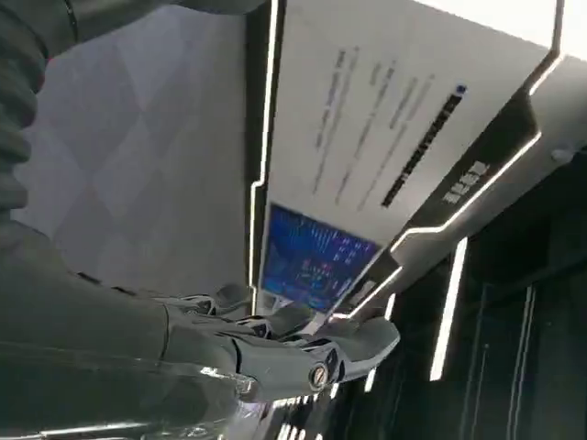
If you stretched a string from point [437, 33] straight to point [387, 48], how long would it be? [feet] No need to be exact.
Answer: 1
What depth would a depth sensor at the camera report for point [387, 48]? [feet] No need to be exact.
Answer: 8
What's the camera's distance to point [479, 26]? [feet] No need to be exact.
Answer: 8
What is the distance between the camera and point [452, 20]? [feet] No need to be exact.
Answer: 8
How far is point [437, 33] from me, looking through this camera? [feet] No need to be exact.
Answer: 8
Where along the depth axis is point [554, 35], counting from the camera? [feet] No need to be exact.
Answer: 8
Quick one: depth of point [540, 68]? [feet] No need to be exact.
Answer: 8
